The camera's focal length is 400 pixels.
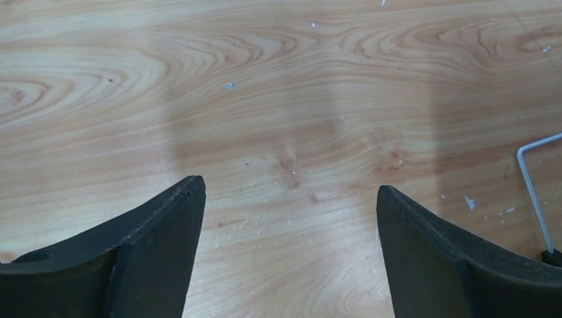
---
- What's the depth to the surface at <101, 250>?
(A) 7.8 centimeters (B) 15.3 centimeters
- A
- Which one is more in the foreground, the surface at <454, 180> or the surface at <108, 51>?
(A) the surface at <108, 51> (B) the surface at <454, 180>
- A
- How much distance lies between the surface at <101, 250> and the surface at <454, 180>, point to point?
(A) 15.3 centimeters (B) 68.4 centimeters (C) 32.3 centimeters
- C
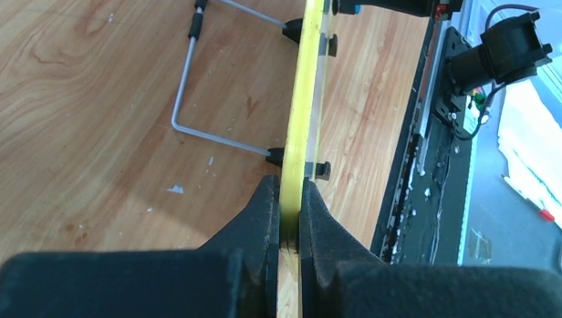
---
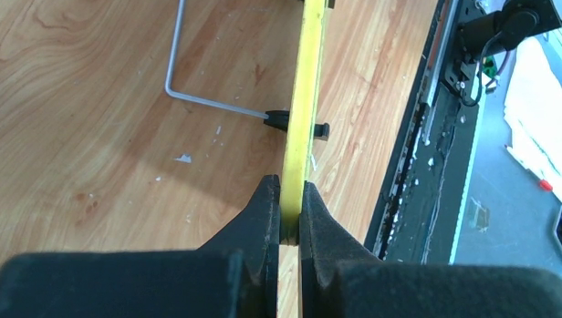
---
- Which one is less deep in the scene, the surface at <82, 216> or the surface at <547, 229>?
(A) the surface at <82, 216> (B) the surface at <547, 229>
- A
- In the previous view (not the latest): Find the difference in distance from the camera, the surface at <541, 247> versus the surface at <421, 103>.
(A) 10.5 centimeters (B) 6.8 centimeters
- A
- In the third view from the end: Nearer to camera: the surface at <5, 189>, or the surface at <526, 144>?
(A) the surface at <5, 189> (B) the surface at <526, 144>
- A
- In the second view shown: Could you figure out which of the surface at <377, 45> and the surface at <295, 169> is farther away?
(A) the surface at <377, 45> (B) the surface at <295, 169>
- A
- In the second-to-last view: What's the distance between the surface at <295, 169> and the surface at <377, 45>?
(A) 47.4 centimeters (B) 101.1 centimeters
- A
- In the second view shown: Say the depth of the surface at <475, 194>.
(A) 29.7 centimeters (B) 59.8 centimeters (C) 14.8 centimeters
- B
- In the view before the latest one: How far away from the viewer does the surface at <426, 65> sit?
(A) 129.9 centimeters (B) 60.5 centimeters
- B
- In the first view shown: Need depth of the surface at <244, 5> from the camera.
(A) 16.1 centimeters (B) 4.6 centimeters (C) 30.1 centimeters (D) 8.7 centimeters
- C
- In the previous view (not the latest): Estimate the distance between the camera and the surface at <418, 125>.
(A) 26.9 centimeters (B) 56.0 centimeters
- B
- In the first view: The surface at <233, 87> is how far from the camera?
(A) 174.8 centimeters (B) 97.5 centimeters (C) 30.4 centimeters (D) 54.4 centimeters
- C
